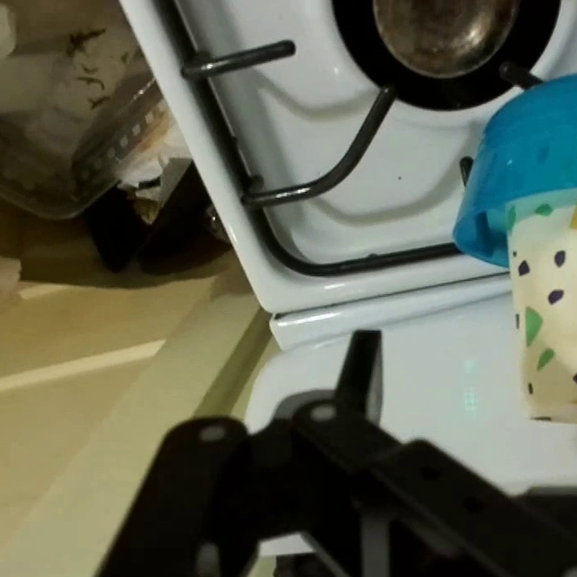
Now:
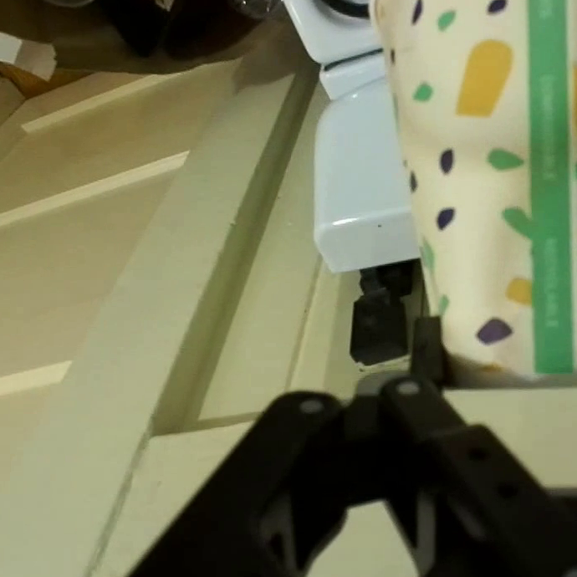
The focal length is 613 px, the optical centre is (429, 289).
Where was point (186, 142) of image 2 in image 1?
[170, 326]
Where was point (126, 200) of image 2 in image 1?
[95, 383]
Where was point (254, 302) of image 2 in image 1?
hidden
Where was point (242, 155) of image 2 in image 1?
[199, 374]
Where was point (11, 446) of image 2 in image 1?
out of view
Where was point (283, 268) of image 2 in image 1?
hidden
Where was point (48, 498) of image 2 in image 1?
out of view
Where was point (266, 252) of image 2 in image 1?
hidden
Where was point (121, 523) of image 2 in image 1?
out of view
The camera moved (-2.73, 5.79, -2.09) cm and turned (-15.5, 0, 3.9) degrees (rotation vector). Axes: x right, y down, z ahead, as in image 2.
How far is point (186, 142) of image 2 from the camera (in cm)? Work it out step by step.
In image 1: (170, 326)
Lens distortion: small
With the camera's turn undone = (170, 326) rotated by (15.5, 0, -3.9) degrees = (163, 176)
Shift in y = 176 - 142 = 34 px
Pixels from centre = 176 - 289 = -113 px
Depth = (focal length * move down - pixels from centre * move ahead) / shift = (613 * 5.79 - (-113) * (-2.09)) / 34 = (3549.27 - 236.17) / 34 = 3313.1 / 34 = 97.4 cm
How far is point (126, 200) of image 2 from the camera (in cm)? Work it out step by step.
In image 1: (95, 383)
Lens distortion: small
With the camera's turn undone = (95, 383) rotated by (15.5, 0, -3.9) degrees = (100, 239)
Shift in y = 239 - 200 = 39 px
Pixels from centre = 239 - 289 = -50 px
Depth = (focal length * move down - pixels from centre * move ahead) / shift = (613 * 5.79 - (-50) * (-2.09)) / 39 = (3549.27 - 104.5) / 39 = 3444.77 / 39 = 88.3 cm
